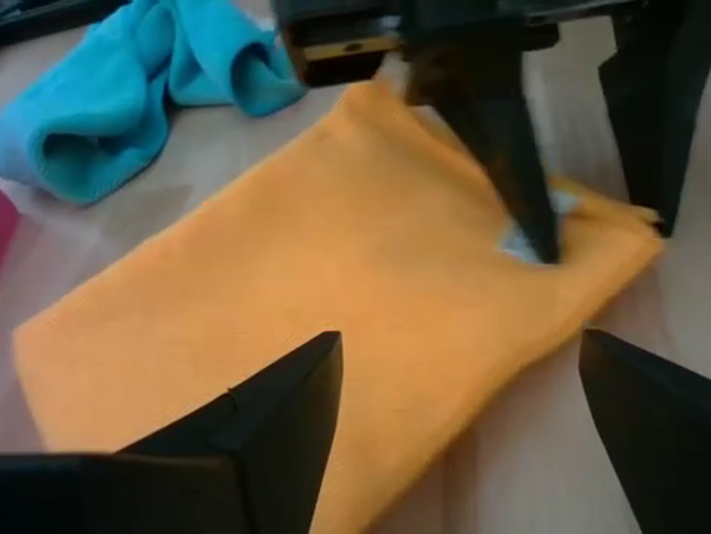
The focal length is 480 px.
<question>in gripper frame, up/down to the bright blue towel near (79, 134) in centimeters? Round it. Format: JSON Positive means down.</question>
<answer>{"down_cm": -4}</answer>
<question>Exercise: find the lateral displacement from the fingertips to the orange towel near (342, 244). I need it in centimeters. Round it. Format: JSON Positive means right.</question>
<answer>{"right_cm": -4}</answer>
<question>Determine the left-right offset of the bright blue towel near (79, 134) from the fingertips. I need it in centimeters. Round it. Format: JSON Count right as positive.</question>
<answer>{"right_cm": -20}</answer>
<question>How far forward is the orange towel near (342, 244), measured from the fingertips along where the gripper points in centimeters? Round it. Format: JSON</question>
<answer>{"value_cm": 9}</answer>
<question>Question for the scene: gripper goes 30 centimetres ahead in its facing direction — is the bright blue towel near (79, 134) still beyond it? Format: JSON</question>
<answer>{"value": false}</answer>
